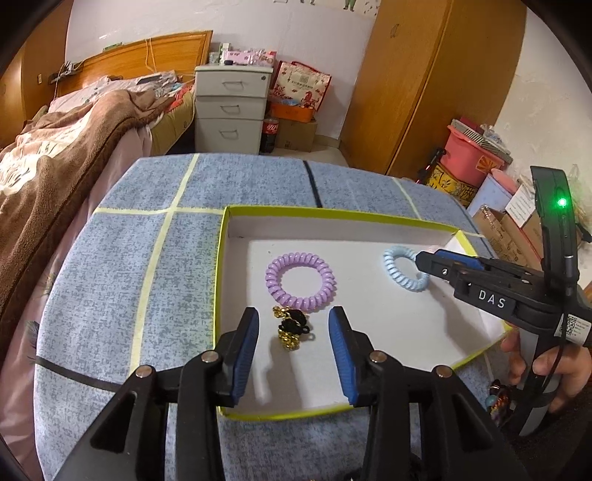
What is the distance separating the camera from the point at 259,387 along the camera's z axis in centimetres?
12.0

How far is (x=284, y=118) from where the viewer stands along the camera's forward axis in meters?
1.266

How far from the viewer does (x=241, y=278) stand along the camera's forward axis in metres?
0.168

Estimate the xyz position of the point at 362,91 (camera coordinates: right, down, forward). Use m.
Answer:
(0.457, -1.058, 1.151)

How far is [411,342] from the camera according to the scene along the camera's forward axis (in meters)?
0.157

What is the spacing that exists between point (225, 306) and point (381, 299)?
124 millimetres

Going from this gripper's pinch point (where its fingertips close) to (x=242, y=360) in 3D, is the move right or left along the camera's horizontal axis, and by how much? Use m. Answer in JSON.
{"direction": "left", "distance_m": 0.019}

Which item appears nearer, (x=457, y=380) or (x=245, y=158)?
(x=457, y=380)

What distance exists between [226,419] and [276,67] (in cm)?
159.1

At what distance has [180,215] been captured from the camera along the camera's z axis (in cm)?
19.8

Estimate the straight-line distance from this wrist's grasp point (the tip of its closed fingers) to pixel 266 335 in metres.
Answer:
0.028

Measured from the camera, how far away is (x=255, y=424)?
0.343ft

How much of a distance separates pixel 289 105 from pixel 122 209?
1.358 meters

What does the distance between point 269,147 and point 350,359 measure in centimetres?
148.0

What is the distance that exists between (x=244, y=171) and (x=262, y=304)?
178 millimetres

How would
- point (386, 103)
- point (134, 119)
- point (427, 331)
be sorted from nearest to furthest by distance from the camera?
1. point (427, 331)
2. point (134, 119)
3. point (386, 103)

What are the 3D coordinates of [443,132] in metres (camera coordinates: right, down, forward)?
(0.712, -0.575, 0.781)

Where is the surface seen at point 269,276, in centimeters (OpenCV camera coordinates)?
(-1.7, 1.6, 16.6)

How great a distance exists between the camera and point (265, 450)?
95 millimetres

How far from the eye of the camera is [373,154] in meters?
1.094

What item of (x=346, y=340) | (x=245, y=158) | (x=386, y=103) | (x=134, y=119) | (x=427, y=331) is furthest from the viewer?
(x=386, y=103)

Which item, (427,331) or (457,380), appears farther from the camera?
(427,331)

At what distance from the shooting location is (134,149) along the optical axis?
482 millimetres

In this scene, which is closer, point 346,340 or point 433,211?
point 346,340

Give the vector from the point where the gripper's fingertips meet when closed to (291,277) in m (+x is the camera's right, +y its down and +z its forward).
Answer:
(-0.001, -0.017, 0.046)

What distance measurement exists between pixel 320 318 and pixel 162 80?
147.5 centimetres

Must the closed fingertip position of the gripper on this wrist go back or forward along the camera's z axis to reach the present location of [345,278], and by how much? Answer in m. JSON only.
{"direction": "forward", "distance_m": 0.057}
